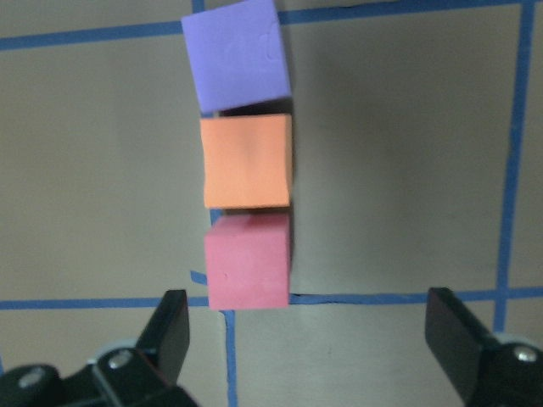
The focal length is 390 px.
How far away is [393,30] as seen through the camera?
28.1cm

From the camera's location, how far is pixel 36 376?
3.63 inches

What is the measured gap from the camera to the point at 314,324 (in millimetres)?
327

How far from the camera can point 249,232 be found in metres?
0.259

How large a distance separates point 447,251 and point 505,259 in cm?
4.5

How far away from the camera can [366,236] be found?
0.310 meters

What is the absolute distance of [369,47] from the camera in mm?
284

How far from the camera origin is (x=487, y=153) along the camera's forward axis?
0.291 meters

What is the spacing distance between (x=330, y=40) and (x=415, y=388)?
11.40 inches

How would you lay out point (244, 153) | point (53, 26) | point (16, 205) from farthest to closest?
point (16, 205) > point (53, 26) > point (244, 153)

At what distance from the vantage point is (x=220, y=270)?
26.0 cm

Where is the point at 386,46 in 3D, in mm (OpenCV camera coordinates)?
(81, -114, 283)

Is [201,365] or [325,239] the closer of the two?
[325,239]

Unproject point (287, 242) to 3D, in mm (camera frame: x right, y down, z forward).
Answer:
(9, 25, 266)

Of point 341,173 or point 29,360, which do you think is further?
point 29,360

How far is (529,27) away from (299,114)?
0.169 m

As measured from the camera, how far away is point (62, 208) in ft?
1.076

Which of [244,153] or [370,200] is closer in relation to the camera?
[244,153]

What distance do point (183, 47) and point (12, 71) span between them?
0.141 metres

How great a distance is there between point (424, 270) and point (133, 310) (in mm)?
242

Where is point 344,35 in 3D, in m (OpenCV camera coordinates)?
(0.051, -0.123, 0.284)

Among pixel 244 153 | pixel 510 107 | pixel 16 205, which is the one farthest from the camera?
pixel 16 205

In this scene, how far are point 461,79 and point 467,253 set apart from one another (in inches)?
5.17
